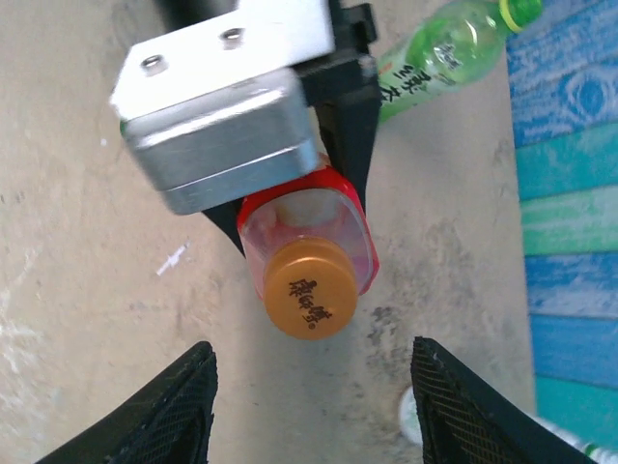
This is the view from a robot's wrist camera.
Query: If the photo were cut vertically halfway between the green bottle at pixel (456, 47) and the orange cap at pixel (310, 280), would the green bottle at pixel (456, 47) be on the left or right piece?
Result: right
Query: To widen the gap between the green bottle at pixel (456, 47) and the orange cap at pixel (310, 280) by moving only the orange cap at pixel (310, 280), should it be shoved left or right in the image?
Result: left
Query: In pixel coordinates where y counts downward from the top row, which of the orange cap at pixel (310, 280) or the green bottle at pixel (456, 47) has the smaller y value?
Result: the green bottle
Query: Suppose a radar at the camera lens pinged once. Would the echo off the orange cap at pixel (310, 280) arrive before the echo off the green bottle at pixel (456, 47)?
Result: yes
